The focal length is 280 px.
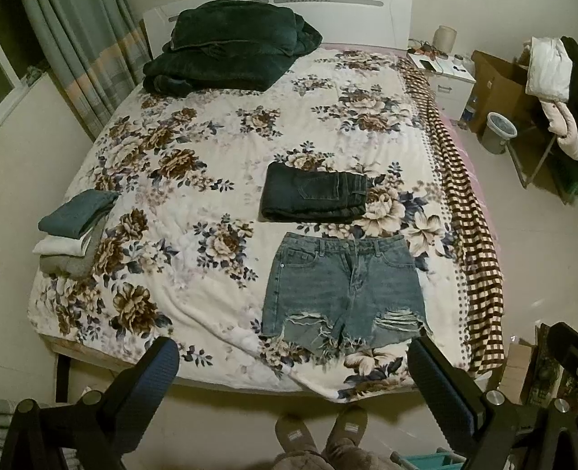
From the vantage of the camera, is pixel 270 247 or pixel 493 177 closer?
pixel 270 247

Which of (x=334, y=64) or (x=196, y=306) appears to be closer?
(x=196, y=306)

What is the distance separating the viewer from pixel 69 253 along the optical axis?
2.467ft

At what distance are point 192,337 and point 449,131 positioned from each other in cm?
131.4

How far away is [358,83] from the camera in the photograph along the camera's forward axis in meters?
1.25

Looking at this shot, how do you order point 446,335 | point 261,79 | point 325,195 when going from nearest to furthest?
point 446,335, point 325,195, point 261,79

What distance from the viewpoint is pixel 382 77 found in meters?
1.29

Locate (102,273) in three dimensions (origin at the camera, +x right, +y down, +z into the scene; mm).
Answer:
(-654, 125, 805)

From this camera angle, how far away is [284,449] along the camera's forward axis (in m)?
0.91

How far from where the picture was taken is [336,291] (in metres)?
0.73

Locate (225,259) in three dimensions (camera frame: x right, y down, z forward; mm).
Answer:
(-189, 73, 810)

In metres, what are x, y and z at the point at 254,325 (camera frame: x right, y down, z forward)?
(-0.096, 0.246, 0.725)

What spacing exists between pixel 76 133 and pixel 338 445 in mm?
2128

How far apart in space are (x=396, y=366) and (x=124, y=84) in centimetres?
223.3

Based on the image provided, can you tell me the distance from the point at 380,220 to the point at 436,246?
0.20 m

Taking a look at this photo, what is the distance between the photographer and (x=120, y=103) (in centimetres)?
150.3

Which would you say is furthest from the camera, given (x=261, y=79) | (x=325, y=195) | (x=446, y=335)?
(x=261, y=79)

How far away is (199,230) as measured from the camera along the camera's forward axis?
2.845 ft

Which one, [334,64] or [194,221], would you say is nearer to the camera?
[194,221]

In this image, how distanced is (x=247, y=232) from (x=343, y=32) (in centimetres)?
159.6

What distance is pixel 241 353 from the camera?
69.9 cm

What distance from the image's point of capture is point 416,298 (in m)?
0.70

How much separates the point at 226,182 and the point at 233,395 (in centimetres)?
87.9
